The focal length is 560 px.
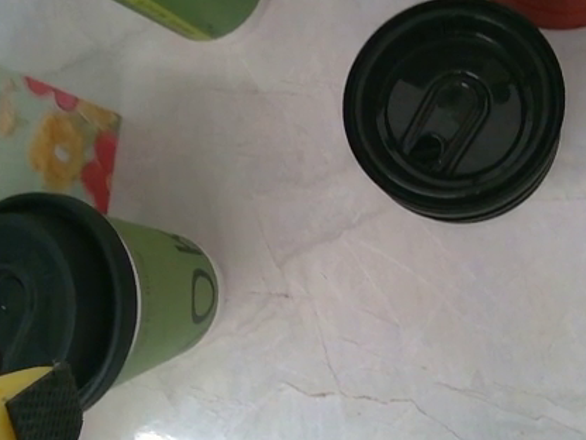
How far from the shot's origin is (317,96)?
0.997 ft

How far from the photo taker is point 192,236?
0.324m

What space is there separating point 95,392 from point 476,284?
17.5 cm

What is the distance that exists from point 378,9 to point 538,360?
0.654 feet

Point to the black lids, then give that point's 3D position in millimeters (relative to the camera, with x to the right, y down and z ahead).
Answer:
(454, 105), at (70, -50, 233)

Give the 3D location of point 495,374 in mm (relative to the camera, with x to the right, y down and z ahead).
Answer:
(98, 74, 264)

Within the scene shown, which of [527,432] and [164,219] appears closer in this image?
[527,432]

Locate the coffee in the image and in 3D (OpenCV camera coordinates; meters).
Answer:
(54,296), at (-0.083, 0.027, 0.203)

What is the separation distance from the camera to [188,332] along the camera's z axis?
0.888 feet

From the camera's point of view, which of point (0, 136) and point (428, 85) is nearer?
point (428, 85)

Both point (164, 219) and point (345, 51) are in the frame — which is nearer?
point (345, 51)

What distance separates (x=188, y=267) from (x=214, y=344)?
0.208 feet

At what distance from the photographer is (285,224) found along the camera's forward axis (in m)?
0.305

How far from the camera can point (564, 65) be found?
261 mm

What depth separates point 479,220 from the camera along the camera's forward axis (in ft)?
0.827

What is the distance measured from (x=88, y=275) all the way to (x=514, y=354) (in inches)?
7.60

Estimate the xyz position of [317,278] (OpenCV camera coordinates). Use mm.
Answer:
(14, 31, 297)

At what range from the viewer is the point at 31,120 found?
283 millimetres

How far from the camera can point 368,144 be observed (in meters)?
0.234
